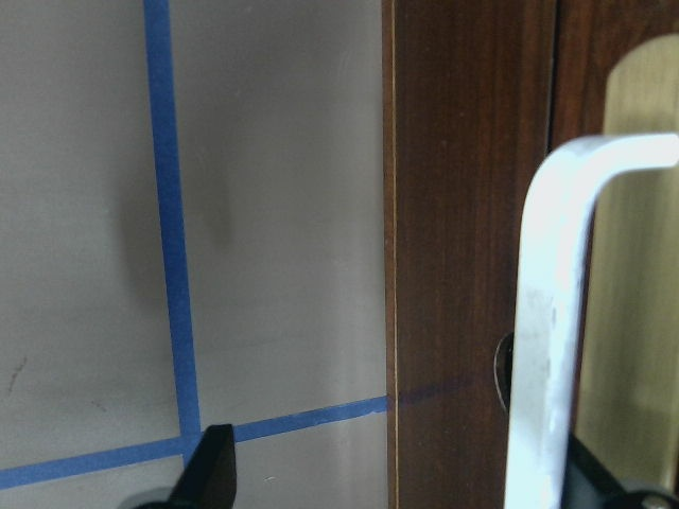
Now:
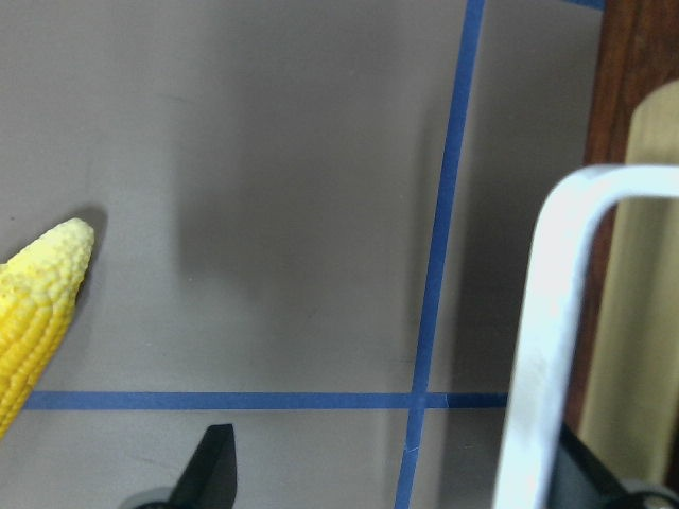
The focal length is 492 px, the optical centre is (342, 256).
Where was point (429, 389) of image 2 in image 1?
[203, 428]
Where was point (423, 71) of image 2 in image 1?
[100, 51]
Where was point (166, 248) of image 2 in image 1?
out of view
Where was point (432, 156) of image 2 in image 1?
[139, 157]
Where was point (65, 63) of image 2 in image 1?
out of view
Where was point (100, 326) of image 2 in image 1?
out of view
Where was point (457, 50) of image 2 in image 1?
[143, 19]
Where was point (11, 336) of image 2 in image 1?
out of view
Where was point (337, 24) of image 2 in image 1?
out of view
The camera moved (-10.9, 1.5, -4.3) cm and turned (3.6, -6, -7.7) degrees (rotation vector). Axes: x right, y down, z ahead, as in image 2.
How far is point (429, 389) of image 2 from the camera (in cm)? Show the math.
Match in image 1: (203, 428)
Lens distortion: small
Without the rotation = (203, 428) rotated by (-3.6, 6, 7.7) degrees = (231, 441)
Shift in x = 231 - 429 = -198 px
Pixels from centre = 231 - 342 = -111 px
Depth = (focal length * move right - pixels from centre * move ahead) / shift = (492 * (-10.9) - (-111) * (-4.3)) / (-198) = (-5362.8 - 477.3) / (-198) = -5840.1 / (-198) = 29.5 cm
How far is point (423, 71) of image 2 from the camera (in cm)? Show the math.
Match in image 1: (100, 51)
Lens distortion: small
Without the rotation = (100, 51) rotated by (-3.6, 6, 7.7) degrees = (191, 69)
Shift in x = 191 - 423 = -232 px
Pixels from centre = 191 - 342 = -151 px
Depth = (focal length * move right - pixels from centre * move ahead) / shift = (492 * (-10.9) - (-151) * (-4.3)) / (-232) = (-5362.8 - 649.3) / (-232) = -6012.1 / (-232) = 25.9 cm
